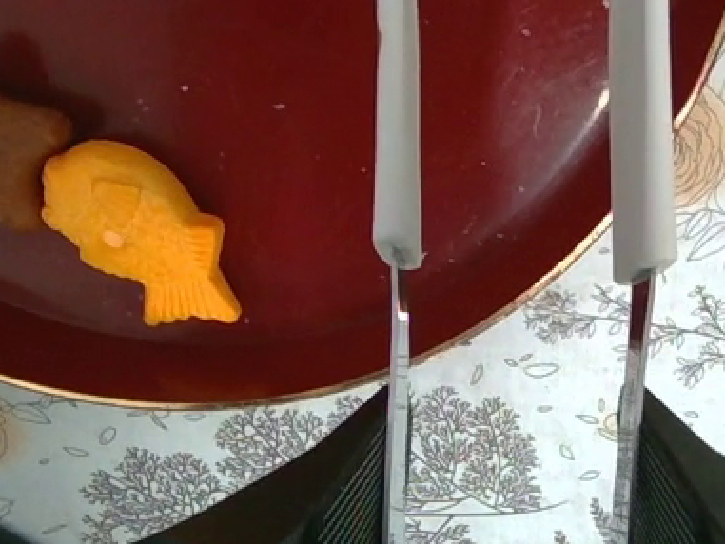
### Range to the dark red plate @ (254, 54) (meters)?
roughly 0.238 metres

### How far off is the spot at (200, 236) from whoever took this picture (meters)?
roughly 0.241 metres

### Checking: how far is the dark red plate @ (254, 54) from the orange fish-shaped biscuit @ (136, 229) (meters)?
roughly 0.058 metres

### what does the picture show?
A wrist camera view of two gripper fingers over a dark red plate holding an orange fish-shaped piece and part of a brown one.

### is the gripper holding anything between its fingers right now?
No, nothing between them.

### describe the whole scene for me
A dark red plate with a gold rim sits on a pale cloth or paper printed with plants and flowers. An orange fish-shaped piece is on the plate, with a brown piece next to it at the left edge. Two gripper fingers with whitish sleeves on the ends reach in over the right side.

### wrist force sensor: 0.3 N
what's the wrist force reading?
0.3 N

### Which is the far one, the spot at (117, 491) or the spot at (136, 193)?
the spot at (117, 491)

